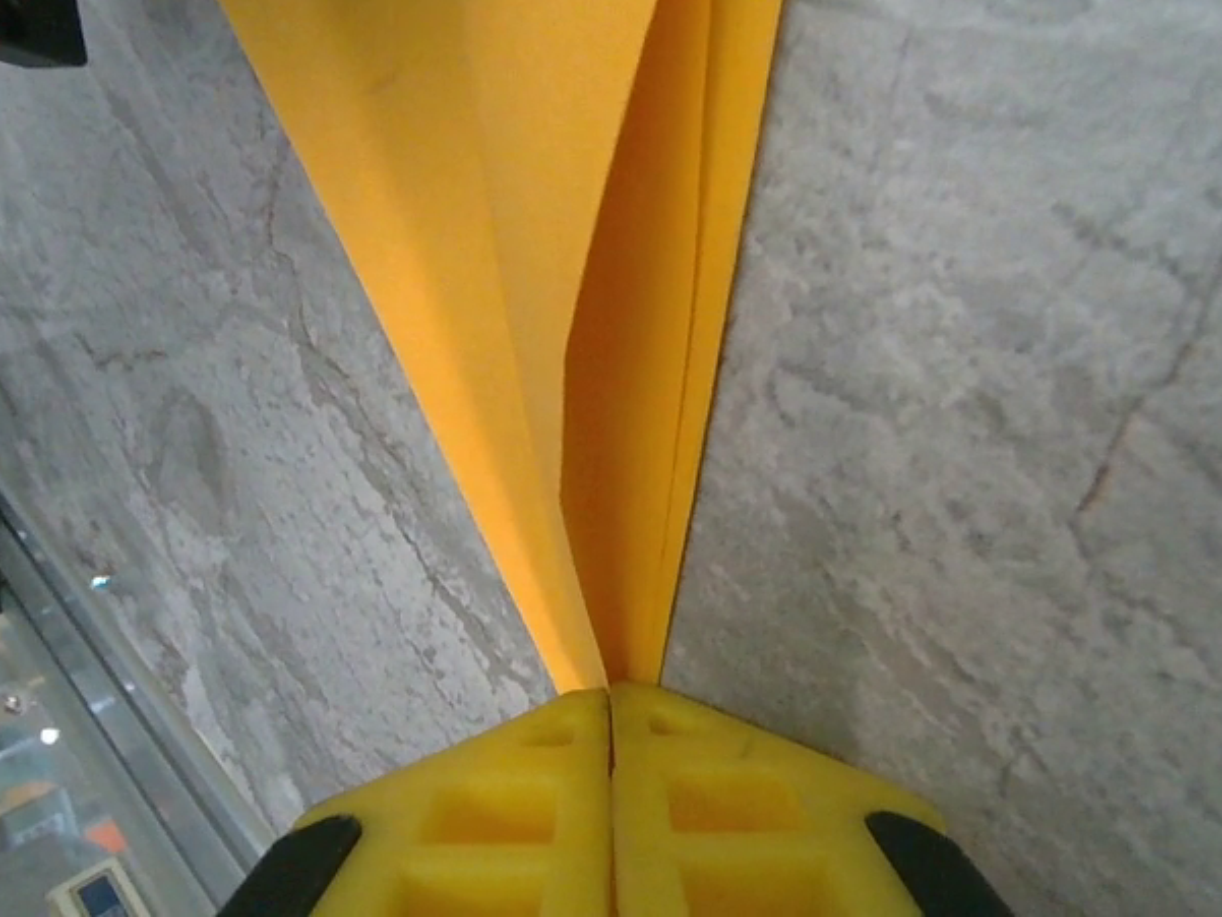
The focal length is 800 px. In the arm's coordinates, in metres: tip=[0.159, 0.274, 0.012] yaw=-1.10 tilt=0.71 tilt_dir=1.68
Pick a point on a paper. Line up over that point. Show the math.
Paper: at (519, 118)
Where the gripper would land: (626, 722)
Offset right in the picture ≈ -0.010 m
Offset up in the picture ≈ 0.069 m
Picture right, in the arm's axes = (cos(yaw), sin(yaw)) = (cos(-1.10), sin(-1.10)) = (0.454, -0.891)
Picture up, in the arm's axes = (-sin(yaw), cos(yaw)) = (0.891, 0.454)
Move = offset right × picture right + offset up × picture up = -0.010 × (0.454, -0.891) + 0.069 × (0.891, 0.454) = (0.057, 0.040) m
Target = tip + move = (0.159, 0.274) + (0.057, 0.040) = (0.216, 0.314) m
Distance to move = √(0.057² + 0.040²) = 0.070 m
Lined up before the move (within 0.02 m)? 0.070 ≥ 0.02, so no
